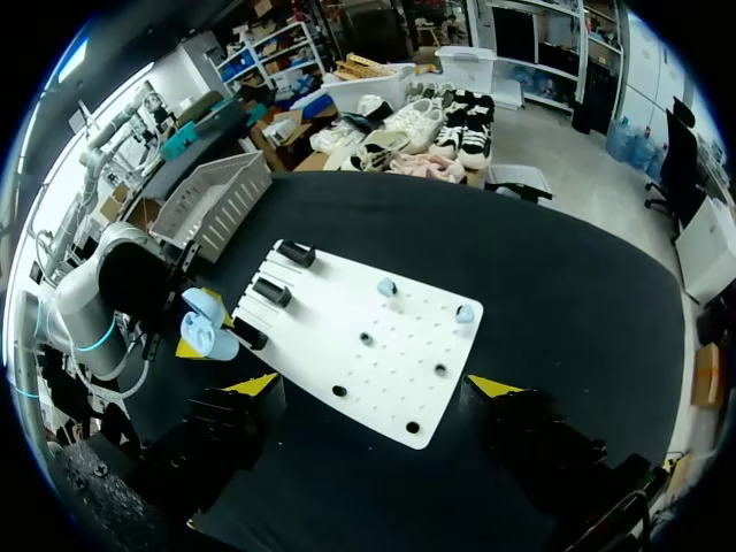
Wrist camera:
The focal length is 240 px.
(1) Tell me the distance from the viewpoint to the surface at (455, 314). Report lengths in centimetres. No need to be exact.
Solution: About 24 centimetres from the camera.
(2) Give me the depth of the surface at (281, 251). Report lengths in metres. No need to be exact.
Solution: That's 0.30 metres.
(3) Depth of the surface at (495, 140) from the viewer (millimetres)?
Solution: Estimated at 1493 millimetres.
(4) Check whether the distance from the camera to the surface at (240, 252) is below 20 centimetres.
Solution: nope
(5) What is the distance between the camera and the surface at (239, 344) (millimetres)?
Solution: Close to 292 millimetres.
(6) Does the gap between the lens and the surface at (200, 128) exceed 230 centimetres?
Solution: nope
